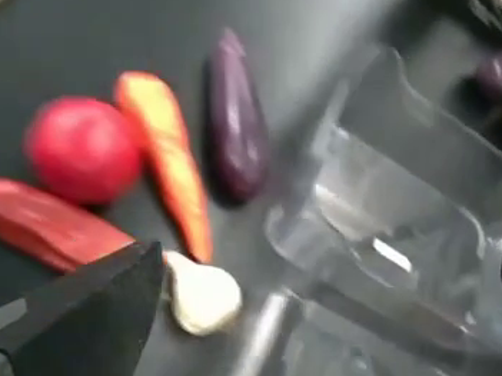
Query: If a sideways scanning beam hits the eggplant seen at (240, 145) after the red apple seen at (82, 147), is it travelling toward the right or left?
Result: right
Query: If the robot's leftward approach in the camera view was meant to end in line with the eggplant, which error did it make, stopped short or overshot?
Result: stopped short
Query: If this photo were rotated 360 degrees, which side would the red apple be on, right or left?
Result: left
